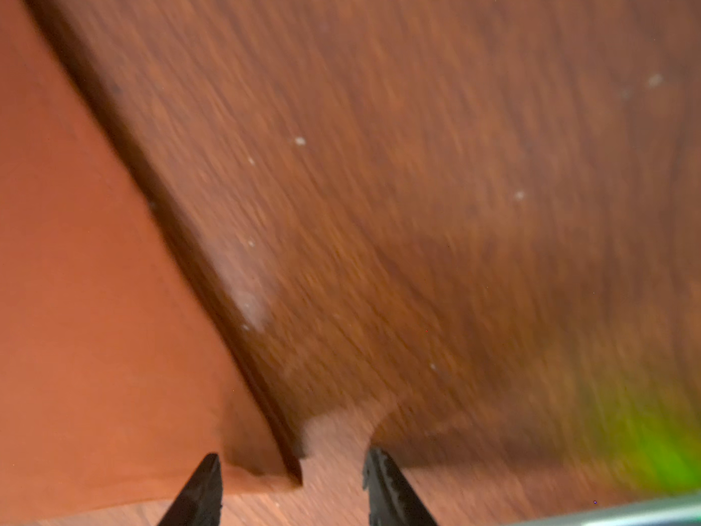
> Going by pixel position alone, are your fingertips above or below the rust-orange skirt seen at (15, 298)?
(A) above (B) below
(B)
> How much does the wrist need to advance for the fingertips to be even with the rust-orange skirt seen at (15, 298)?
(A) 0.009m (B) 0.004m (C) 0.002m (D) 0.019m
(D)
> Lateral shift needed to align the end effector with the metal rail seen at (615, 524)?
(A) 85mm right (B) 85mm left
(A)
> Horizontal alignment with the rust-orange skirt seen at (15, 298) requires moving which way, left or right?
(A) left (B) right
(A)
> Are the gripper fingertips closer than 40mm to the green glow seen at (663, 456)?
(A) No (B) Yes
(A)
